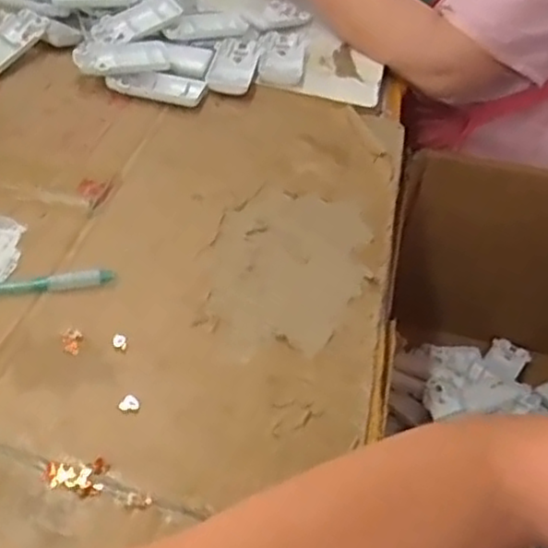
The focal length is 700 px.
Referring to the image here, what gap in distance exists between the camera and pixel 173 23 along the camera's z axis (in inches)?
28.08

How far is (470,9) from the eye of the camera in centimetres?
71.7

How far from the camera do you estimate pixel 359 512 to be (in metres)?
0.367

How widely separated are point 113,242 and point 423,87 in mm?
402

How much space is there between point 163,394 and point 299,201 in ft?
0.743

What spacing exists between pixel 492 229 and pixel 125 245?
0.537m

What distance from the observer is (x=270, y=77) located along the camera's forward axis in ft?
2.310

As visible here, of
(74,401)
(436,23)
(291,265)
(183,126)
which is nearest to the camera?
(74,401)

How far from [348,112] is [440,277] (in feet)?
1.163

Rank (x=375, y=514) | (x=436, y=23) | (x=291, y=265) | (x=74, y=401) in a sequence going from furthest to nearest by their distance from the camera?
(x=436, y=23)
(x=291, y=265)
(x=74, y=401)
(x=375, y=514)

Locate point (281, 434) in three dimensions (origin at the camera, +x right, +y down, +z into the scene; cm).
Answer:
(0.4, 9.6, 43.9)

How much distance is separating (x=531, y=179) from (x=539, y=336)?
26.1 centimetres

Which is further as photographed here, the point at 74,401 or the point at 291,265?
the point at 291,265

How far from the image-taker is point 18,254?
0.503 metres

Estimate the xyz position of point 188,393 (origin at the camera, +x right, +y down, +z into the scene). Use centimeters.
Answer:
(-5.5, 7.5, 45.0)

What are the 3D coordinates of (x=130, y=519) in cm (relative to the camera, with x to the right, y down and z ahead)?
(-7.8, 13.2, 38.6)

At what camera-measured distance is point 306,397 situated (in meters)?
0.459

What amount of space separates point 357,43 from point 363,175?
230 millimetres

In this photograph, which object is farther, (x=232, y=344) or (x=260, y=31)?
(x=260, y=31)

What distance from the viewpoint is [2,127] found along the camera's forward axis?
0.610 meters

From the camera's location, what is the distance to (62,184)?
22.48 inches

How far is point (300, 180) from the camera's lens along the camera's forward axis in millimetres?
611
